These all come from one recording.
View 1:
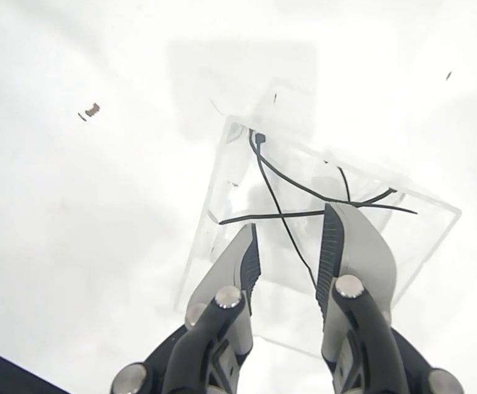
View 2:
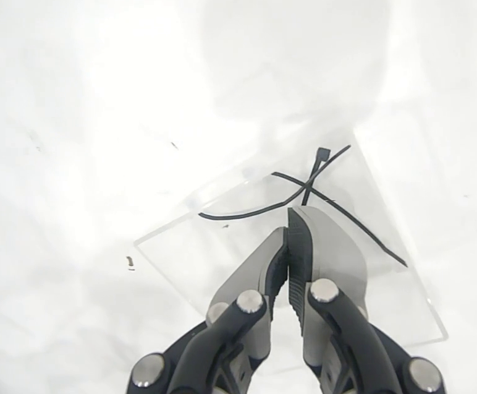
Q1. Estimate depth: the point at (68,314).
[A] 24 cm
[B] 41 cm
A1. [A]

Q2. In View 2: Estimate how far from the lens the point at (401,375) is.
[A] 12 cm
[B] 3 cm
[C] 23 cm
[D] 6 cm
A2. [D]

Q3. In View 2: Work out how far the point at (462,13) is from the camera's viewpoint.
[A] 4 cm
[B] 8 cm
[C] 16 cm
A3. [B]

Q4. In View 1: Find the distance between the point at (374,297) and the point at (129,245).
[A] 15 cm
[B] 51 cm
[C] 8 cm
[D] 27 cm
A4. [A]

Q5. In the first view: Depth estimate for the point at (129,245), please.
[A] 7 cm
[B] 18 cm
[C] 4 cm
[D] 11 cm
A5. [B]

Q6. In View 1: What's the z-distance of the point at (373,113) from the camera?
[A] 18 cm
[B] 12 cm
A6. [B]

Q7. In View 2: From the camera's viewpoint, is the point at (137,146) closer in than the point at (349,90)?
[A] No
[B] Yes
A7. [A]

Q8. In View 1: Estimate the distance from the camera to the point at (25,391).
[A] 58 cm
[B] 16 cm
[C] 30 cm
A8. [A]

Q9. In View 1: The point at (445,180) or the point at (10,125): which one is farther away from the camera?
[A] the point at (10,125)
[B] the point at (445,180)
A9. [A]

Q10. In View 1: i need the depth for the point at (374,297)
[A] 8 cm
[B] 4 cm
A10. [A]

